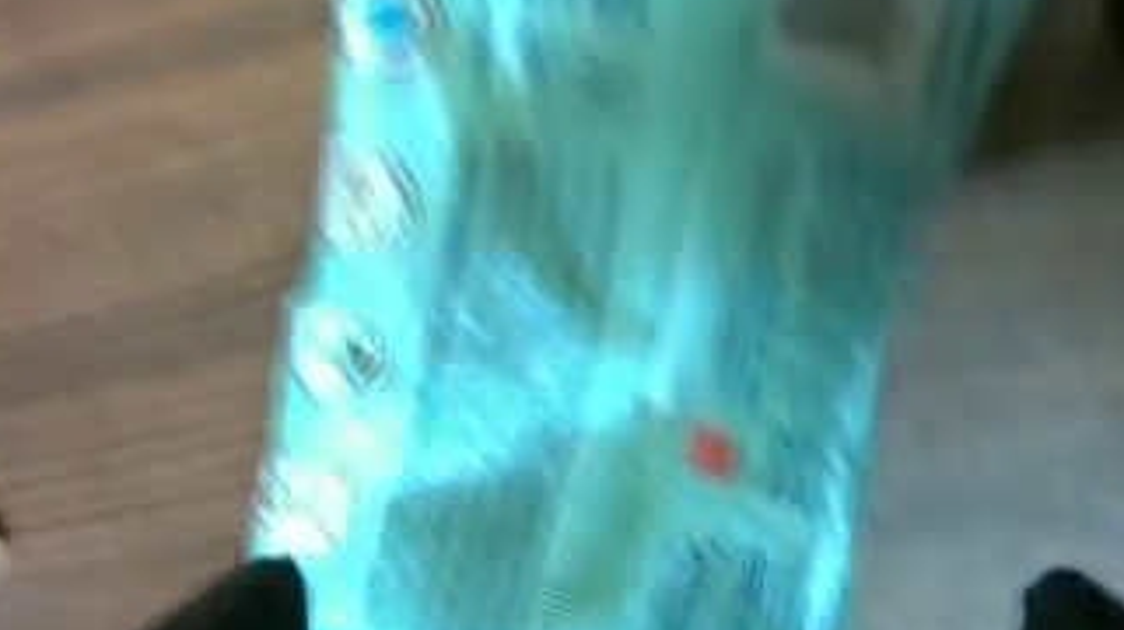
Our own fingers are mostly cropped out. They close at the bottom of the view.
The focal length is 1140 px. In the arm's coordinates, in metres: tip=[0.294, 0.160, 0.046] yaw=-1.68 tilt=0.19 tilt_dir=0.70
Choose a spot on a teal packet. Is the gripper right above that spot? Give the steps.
Teal packet: at (611, 180)
Where the gripper would land: (724, 392)
Offset right in the image ≈ -0.014 m
Offset up in the image ≈ 0.025 m
Image right, in the arm's axes = (cos(yaw), sin(yaw)) = (cos(-1.68), sin(-1.68)) = (-0.109, -0.994)
Image up, in the arm's axes = (-sin(yaw), cos(yaw)) = (0.994, -0.109)
Move = offset right × image right + offset up × image up = -0.014 × (-0.109, -0.994) + 0.025 × (0.994, -0.109) = (0.026, 0.011) m
New position = tip + move = (0.294, 0.160) + (0.026, 0.011) = (0.320, 0.171) m
Length of the move = √(0.026² + 0.011²) = 0.028 m
Lined up (within 0.02 m)? 0.028 ≥ 0.02, so no
